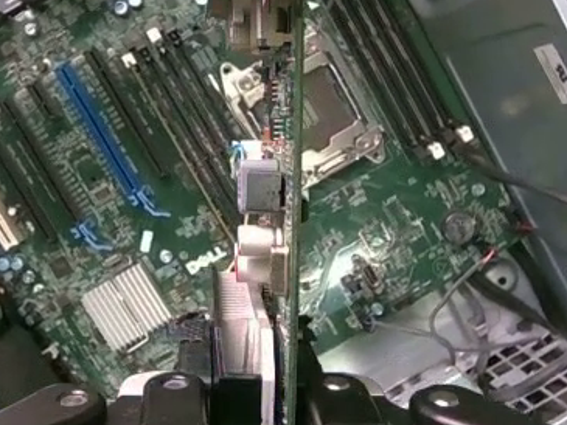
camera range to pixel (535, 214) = 40.4 cm
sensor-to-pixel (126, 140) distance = 37.2 cm
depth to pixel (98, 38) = 36.0 cm
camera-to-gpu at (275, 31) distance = 12.2 cm
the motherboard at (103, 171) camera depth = 37.4 cm
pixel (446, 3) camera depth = 35.0 cm
